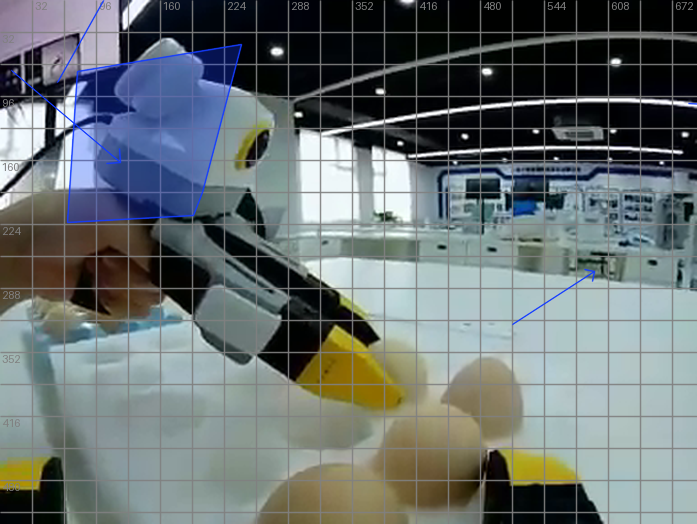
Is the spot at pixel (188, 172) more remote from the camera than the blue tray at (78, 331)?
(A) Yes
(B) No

(B)

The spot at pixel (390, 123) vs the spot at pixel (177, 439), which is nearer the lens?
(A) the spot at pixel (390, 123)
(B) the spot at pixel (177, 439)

(B)

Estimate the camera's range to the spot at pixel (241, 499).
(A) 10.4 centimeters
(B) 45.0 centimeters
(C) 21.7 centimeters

(A)

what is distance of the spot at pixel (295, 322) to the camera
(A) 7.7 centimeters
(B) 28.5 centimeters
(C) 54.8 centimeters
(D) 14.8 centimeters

(D)

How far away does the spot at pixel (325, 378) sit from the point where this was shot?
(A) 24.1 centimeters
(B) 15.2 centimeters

(B)

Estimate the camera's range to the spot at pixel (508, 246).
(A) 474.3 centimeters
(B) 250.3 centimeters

(B)

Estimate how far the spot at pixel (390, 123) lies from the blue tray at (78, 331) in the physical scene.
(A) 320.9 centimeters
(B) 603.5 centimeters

(B)

